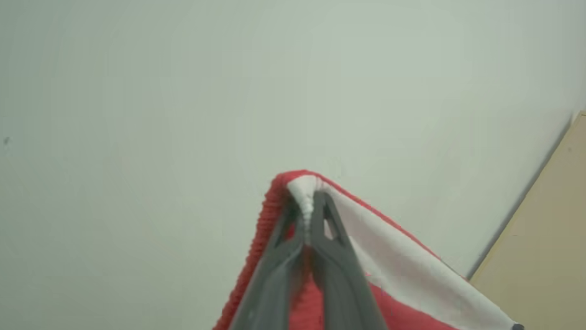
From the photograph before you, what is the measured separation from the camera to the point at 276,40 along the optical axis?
0.401 meters

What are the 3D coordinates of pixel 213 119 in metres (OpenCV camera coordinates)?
(-0.101, -0.057, 0.397)

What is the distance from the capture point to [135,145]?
16.23 inches

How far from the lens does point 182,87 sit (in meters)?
0.375

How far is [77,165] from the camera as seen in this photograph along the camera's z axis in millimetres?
404

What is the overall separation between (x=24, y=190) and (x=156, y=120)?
0.189m

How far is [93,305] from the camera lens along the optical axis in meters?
0.450

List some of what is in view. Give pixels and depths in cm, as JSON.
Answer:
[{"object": "pale wall", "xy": [90, 82], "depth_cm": 39.1}]

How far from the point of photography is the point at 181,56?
1.201ft

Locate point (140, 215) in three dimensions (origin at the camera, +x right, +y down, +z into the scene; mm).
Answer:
(-233, 78, 462)

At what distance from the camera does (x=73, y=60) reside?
1.234ft

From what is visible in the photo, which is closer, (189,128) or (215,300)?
(189,128)

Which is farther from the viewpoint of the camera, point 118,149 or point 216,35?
point 118,149

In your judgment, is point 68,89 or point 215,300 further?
point 215,300

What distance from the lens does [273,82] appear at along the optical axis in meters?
0.415

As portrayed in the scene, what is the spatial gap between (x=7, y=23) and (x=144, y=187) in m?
0.236

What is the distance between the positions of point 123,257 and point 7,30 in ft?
1.054

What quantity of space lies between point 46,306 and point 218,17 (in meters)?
0.460
